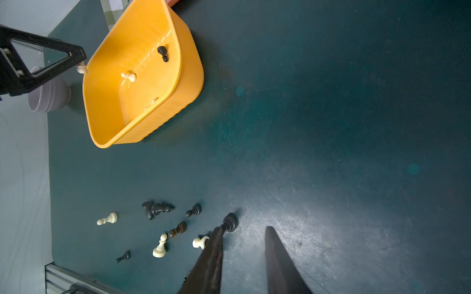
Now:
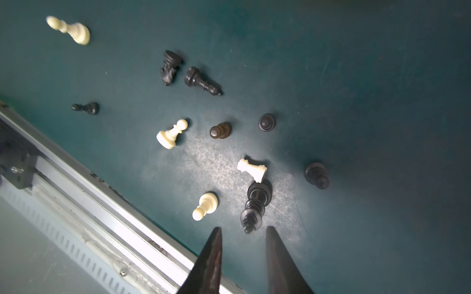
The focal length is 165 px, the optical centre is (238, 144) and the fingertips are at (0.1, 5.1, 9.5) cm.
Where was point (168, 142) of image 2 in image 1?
[159, 253]
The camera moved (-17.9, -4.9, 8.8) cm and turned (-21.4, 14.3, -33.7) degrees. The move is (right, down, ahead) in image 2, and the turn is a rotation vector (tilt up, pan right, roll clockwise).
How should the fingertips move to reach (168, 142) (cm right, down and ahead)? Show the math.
Match in image 1: (159, 253)
Lens distortion: small
With the camera's turn undone = (159, 253) rotated by (21.4, -14.3, 33.7) degrees = (79, 119)
Parallax in x = 79 − 168 = -89 px
Pixels from centre = 79 − 238 = -159 px
Depth = (focal length × move right − pixels from centre × move ahead) ÷ parallax = (165 × (-17.9) − (-159) × 8.8) ÷ (-89) = (-2953.5 − (-1399.2)) ÷ (-89) = -1554.3 ÷ (-89) = 17.5 cm
Right of the camera = (x − centre x) × depth ÷ focal length = (168 − 238) × 17.5 ÷ 165 = -7.4 cm
Down from the camera = (y − centre y) × depth ÷ focal length = (142 − 144) × 17.5 ÷ 165 = -0.2 cm
From the fingertips = (right, down, depth) − fingertips = (-7.4, -0.2, 17.5) − (0.1, 5.1, 9.5) = (-7.5, -5.3, 8.0) cm
Between the fingers? no
